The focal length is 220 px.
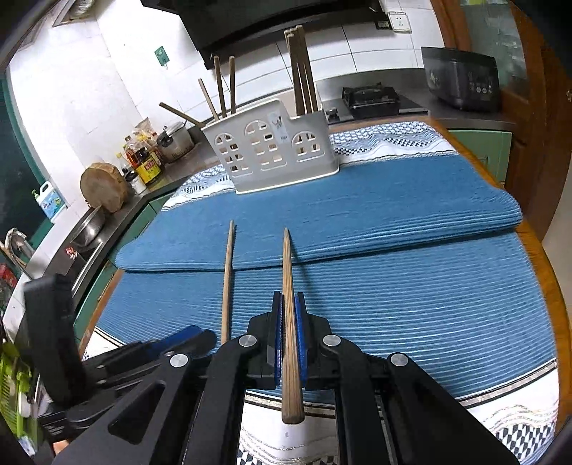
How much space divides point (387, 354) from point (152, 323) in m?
0.290

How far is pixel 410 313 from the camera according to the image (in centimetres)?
15.8

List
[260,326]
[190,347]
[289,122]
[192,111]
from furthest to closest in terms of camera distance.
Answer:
[192,111] → [289,122] → [190,347] → [260,326]

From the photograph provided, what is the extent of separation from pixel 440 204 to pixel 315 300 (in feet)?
0.597

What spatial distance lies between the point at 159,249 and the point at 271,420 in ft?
1.132

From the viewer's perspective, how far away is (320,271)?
224 millimetres

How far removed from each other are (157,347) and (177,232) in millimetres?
272

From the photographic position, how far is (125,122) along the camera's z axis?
94.0cm

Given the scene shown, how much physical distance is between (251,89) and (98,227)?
105.8 centimetres

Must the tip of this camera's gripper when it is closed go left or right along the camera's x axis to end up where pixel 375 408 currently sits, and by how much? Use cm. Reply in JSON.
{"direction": "right", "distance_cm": 2.5}

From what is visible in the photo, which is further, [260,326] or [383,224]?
[383,224]

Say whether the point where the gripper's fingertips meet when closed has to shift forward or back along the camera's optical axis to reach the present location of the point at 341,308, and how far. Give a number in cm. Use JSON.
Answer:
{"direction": "forward", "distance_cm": 5.8}

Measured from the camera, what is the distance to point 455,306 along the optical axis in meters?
0.142

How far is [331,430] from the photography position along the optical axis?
0.116 m

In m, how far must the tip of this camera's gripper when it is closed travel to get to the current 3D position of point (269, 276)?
0.117

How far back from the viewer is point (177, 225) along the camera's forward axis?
0.409m

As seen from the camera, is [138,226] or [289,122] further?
[138,226]

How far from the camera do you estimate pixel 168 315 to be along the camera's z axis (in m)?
0.256

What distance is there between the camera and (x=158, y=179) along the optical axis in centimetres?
94.2

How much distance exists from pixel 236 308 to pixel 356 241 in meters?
0.145

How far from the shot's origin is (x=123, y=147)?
88.1cm

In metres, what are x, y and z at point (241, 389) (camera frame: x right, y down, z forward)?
(-0.015, 0.049, 0.061)

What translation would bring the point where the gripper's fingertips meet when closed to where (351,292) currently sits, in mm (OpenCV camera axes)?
(61, 9, 66)

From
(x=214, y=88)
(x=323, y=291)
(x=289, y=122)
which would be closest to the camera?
(x=323, y=291)

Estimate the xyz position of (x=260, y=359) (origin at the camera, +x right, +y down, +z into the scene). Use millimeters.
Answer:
(-9, 44, 76)

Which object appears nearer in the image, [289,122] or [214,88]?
[289,122]

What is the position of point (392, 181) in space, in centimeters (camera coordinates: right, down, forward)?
(14.8, -8.5, 27.1)
